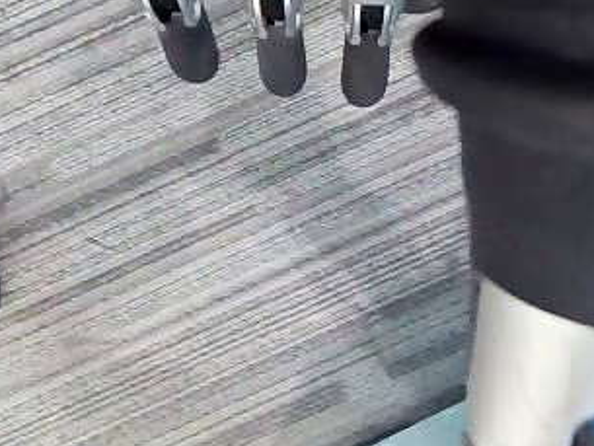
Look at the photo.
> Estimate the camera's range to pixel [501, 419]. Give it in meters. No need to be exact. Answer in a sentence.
Measured from the camera, pixel [501, 419] is 0.07 m away.
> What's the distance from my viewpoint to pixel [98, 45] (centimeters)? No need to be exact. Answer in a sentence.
The depth of pixel [98, 45] is 48 cm.
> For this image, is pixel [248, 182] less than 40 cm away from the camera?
nope
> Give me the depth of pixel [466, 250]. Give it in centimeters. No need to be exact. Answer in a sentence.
Seen from the camera, pixel [466, 250] lies at a depth of 53 cm.
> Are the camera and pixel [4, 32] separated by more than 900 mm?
nope
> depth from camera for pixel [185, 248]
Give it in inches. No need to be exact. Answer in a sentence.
The z-distance from the camera to pixel [185, 248] is 21 in.
